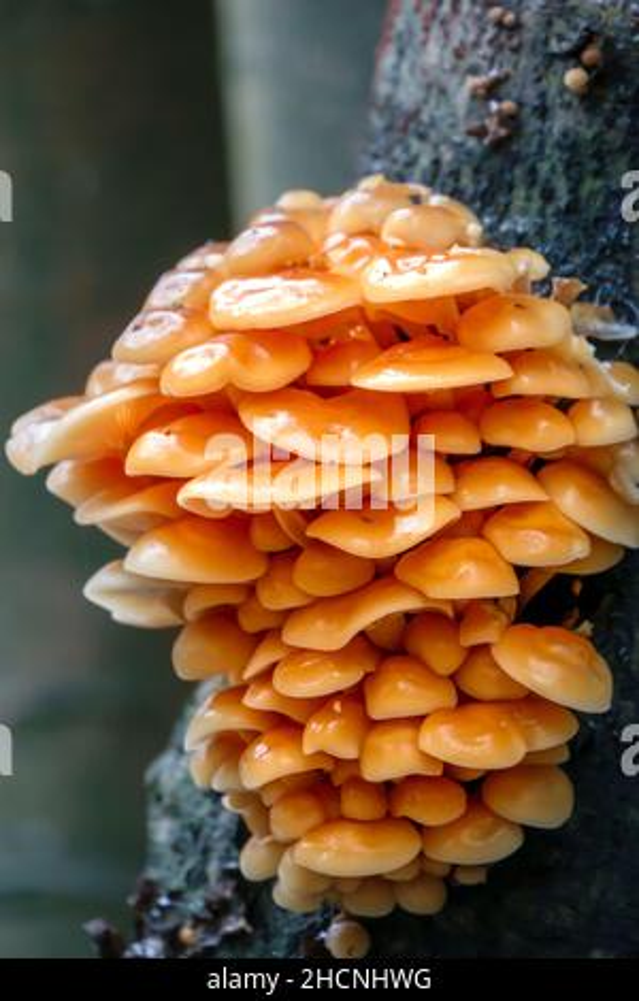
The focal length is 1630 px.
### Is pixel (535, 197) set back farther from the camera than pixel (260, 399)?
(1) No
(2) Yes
(2) Yes

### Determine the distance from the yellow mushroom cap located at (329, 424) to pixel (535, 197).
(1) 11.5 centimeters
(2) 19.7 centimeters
(1) 11.5 centimeters

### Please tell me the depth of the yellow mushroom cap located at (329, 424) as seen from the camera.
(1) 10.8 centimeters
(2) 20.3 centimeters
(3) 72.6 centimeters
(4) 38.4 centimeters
(4) 38.4 centimeters

